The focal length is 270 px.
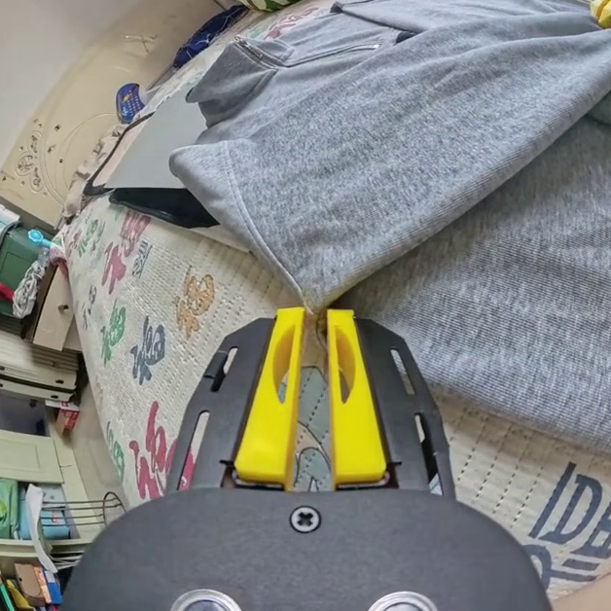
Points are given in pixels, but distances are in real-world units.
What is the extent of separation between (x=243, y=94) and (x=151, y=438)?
1.785ft

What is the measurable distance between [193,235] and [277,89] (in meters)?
0.278

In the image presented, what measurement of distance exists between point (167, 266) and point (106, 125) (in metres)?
2.012

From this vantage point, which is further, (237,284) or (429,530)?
(237,284)

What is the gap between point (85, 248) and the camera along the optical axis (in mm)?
837

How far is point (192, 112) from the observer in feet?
1.909

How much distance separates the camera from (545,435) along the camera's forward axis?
0.113 metres

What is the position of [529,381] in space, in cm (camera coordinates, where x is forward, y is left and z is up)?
(11.2, -11.9, -4.1)

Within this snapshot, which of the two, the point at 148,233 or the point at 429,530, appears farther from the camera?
the point at 148,233

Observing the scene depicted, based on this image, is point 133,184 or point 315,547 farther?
point 133,184

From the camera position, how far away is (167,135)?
24.56 inches

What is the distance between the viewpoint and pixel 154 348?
338 mm

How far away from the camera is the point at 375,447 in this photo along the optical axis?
0.220 ft

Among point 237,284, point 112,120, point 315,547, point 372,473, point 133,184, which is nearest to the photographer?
point 315,547

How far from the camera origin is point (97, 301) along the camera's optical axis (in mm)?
551

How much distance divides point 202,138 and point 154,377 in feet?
1.350

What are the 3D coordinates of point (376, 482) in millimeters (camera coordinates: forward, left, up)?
(61, -18, -46)

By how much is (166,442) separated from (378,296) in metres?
0.280

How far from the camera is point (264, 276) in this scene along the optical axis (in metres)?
0.260

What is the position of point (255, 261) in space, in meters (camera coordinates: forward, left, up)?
(0.271, 0.051, 0.045)

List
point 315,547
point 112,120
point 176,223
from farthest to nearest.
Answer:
point 112,120
point 176,223
point 315,547

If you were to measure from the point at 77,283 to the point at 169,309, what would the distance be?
0.751 meters

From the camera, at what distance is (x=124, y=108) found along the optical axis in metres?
1.385
